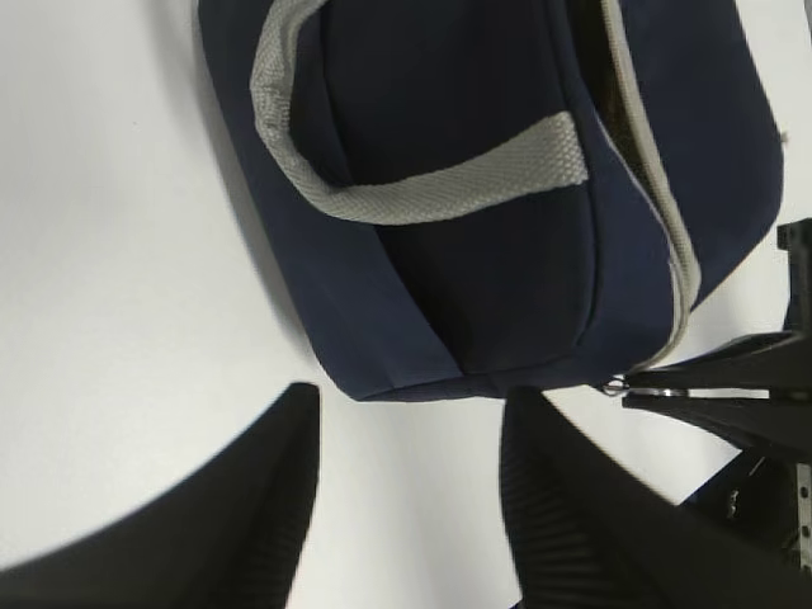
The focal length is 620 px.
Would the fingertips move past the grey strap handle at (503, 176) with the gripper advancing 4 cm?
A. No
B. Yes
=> A.
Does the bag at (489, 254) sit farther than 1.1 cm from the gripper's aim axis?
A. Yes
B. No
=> A.
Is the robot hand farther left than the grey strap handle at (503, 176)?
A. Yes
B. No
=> A.
